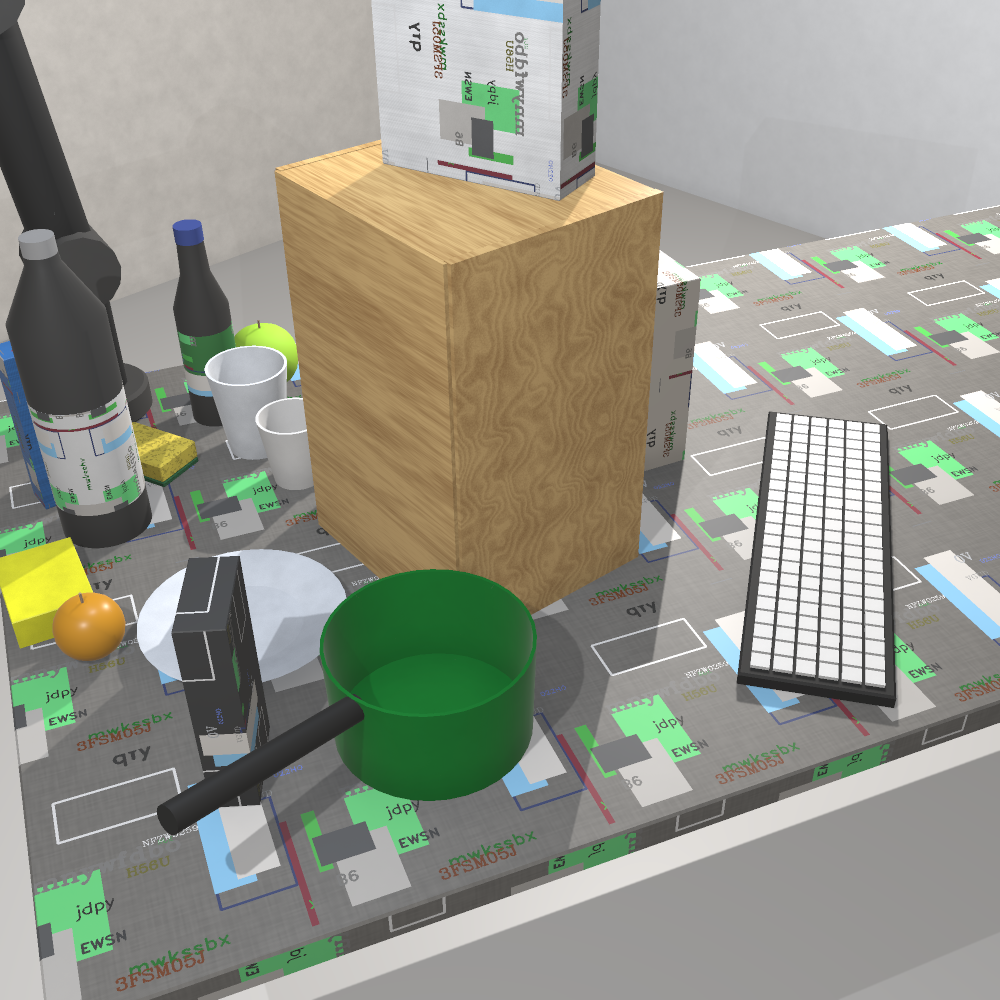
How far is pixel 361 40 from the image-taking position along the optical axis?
3935 millimetres

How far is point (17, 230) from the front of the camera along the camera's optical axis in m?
3.382

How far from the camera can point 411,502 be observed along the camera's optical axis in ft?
3.419

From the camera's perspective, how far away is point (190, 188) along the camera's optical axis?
371.5 centimetres

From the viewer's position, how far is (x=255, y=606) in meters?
1.121

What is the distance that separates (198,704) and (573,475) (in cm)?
37.7

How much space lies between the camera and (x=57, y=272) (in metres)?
1.064

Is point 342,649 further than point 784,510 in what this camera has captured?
No

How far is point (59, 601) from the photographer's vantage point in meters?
1.089

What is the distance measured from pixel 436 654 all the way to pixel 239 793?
28.5 centimetres

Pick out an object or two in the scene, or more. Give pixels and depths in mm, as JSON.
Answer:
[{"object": "cup", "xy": [286, 446], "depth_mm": 1236}, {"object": "pot", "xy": [406, 668], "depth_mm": 1052}]

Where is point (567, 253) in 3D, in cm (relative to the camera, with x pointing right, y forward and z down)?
(5.2, 92.7, -18.9)

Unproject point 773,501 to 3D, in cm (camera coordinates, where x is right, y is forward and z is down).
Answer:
(27.6, 122.2, 0.2)

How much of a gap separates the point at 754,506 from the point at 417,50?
56.8 cm

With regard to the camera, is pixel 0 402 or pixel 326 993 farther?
pixel 326 993

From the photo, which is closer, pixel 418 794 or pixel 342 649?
pixel 418 794

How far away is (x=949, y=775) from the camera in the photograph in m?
2.137

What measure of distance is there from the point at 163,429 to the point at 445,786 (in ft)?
2.095
